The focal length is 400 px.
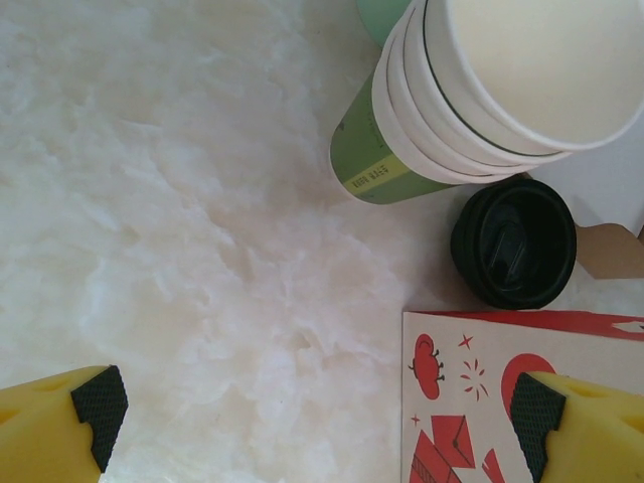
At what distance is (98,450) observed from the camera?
0.281ft

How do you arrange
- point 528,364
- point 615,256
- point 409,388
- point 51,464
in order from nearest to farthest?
point 51,464
point 528,364
point 409,388
point 615,256

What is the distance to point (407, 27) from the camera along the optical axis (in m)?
0.144

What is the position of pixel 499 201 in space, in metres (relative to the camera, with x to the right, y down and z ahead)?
(0.122, -0.029, 0.261)

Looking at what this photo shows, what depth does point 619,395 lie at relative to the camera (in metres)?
0.078

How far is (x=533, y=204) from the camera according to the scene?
27.8 centimetres

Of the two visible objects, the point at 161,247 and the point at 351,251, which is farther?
the point at 351,251

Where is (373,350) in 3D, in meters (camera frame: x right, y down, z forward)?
(0.039, 0.070, 0.263)

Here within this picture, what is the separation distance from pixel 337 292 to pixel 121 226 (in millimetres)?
137

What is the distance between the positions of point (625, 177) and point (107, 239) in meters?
0.392

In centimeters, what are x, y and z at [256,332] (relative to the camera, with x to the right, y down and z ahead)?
(-3.6, 5.4, 24.3)

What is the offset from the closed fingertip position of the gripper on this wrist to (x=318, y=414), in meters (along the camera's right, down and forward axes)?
(0.001, 0.072, 0.154)

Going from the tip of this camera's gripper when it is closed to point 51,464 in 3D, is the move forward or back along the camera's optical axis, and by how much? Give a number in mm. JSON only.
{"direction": "back", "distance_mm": 22}

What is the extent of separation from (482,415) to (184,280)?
176 millimetres

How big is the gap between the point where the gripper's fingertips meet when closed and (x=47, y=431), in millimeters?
54

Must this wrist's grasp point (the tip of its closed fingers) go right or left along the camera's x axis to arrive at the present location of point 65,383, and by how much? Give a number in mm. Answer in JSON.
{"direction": "left", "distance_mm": 53}

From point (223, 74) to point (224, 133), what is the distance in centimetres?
4.0

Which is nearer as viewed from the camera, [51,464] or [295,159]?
[51,464]

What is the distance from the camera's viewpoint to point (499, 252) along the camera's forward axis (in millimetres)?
278

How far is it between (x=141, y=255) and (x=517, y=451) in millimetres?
215

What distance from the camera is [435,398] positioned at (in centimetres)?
23.0

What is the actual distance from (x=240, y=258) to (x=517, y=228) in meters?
0.197

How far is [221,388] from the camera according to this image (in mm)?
233

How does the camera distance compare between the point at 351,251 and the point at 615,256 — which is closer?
the point at 351,251

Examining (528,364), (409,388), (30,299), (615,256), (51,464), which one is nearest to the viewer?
(51,464)

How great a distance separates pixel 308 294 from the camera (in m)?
0.255

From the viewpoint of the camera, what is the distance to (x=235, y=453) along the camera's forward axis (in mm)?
231
